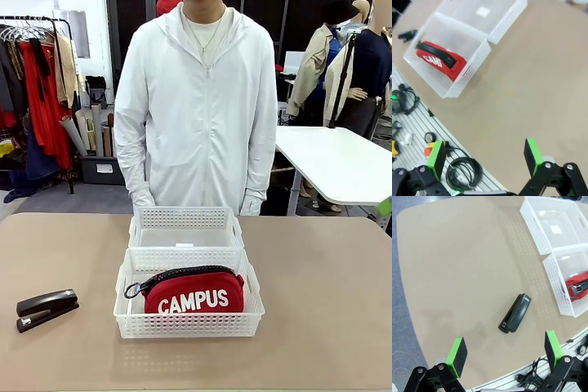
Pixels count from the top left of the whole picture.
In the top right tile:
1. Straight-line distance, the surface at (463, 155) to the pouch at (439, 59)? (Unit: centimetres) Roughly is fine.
Roughly 40 centimetres.
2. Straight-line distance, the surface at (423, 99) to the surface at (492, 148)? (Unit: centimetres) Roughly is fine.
Roughly 32 centimetres.
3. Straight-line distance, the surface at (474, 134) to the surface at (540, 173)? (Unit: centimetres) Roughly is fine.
Roughly 37 centimetres.
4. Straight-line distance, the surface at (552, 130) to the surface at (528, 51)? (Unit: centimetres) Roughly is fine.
Roughly 24 centimetres.
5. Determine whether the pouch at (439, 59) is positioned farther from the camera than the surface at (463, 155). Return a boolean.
False
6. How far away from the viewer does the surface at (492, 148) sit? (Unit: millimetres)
The depth is 413 millimetres.
